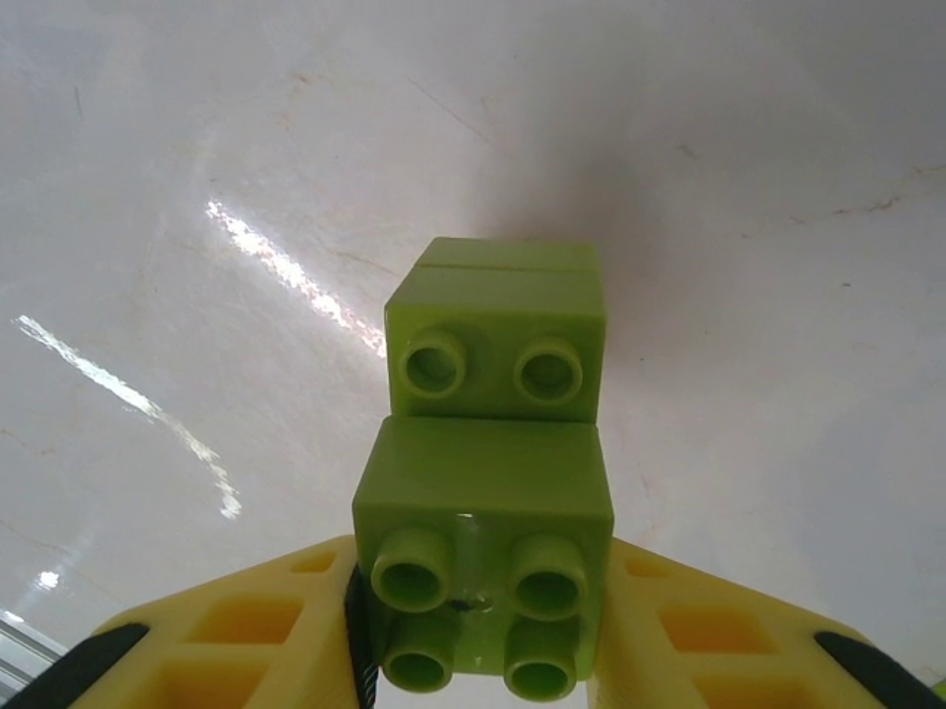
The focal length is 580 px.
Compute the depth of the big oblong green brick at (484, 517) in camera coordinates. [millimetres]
72 millimetres

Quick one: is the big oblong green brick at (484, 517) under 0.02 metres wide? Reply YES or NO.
NO

